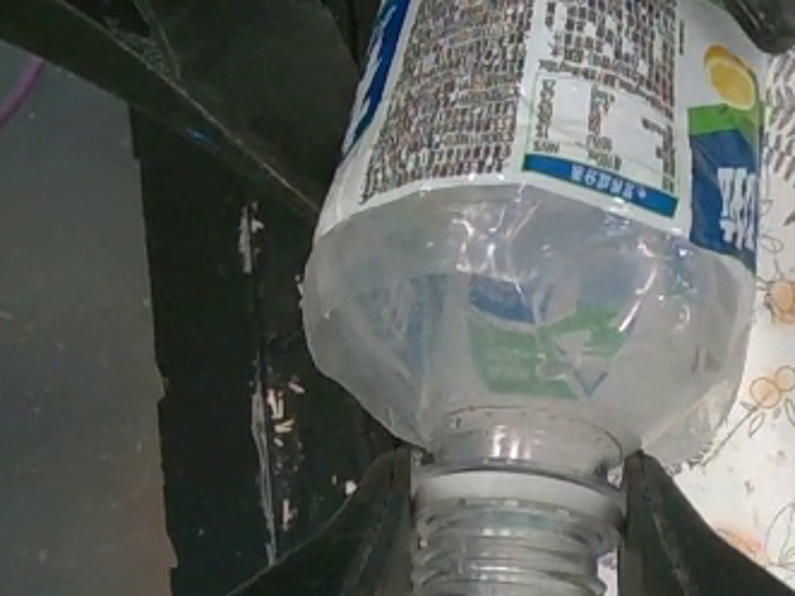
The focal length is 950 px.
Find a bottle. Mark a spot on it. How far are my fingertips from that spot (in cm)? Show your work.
Where the fingertips would meet: at (527, 473), depth ~ 14.9 cm
Bottle: at (532, 263), depth ~ 12.0 cm
Ahead = object depth - fingertip depth = 12.0 - 14.9 = -2.9 cm
Right of the fingertips ~ 0.1 cm
Down from the fingertips ~ -3.0 cm
Total distance = sqrt(ahead**2 + right**2 + down**2) = sqrt((-2.9)**2 + 0.1**2 + (-3.0)**2) = 4.2 cm
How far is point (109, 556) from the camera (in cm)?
45.3
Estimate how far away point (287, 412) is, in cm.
44.0
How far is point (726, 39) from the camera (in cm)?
14.5
